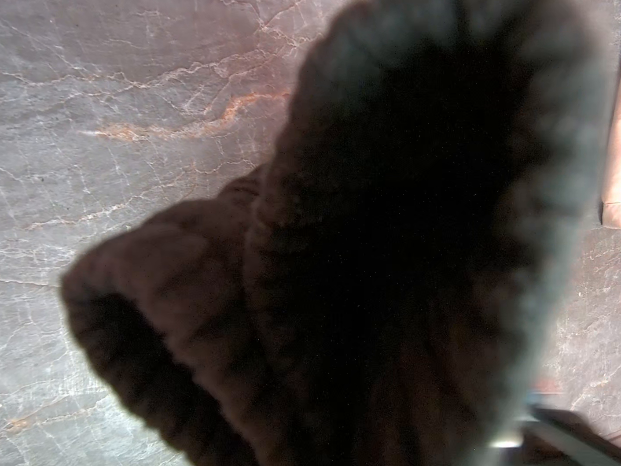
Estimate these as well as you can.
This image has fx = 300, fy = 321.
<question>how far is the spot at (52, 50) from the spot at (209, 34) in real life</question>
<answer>0.099 m</answer>
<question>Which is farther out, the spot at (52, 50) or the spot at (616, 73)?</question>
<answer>the spot at (616, 73)</answer>
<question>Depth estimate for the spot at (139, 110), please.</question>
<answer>0.222 m</answer>
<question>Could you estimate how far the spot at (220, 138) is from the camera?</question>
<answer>0.242 m</answer>
